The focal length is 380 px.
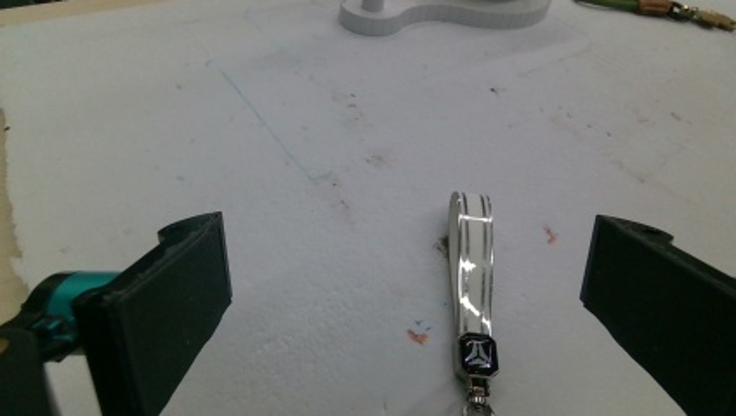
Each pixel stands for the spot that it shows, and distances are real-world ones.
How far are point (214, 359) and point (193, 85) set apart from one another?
0.20 metres

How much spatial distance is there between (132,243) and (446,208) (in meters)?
0.16

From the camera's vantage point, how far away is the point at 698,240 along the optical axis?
0.21m

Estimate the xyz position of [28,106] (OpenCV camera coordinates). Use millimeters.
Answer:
(-214, -64, 236)

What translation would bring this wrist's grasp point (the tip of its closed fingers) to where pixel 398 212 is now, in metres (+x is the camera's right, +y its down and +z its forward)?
(0.007, -0.005, 0.094)

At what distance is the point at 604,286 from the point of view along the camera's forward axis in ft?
0.27

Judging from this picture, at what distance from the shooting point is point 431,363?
0.520ft

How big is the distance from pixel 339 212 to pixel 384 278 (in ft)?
0.15

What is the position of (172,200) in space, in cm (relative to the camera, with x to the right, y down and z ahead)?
(-10.4, -0.4, 20.0)

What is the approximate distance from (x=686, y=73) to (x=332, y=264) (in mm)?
378

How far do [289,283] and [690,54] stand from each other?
0.44m

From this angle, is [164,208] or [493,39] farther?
[493,39]

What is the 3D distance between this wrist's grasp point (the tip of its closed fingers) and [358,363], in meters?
0.07

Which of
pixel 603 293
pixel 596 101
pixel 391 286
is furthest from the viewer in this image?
pixel 596 101

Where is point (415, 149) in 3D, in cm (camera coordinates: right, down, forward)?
(3.0, -3.7, 24.2)

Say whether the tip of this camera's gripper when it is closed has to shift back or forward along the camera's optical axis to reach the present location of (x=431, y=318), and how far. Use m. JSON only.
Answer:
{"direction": "forward", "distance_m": 0.057}

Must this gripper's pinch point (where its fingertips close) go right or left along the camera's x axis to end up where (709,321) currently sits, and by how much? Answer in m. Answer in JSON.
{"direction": "right", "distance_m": 0.047}

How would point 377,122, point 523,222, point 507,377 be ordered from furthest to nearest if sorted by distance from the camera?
point 377,122 > point 523,222 > point 507,377

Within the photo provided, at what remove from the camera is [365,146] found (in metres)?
0.24

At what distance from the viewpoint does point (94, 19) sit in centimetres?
30.8

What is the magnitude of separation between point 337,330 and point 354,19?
0.27 meters

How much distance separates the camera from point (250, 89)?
0.27 metres

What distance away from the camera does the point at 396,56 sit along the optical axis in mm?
314

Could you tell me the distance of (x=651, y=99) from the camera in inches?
12.15

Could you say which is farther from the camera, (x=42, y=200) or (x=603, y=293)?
(x=42, y=200)

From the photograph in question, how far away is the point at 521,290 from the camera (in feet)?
0.60

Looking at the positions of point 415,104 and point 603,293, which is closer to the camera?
point 603,293
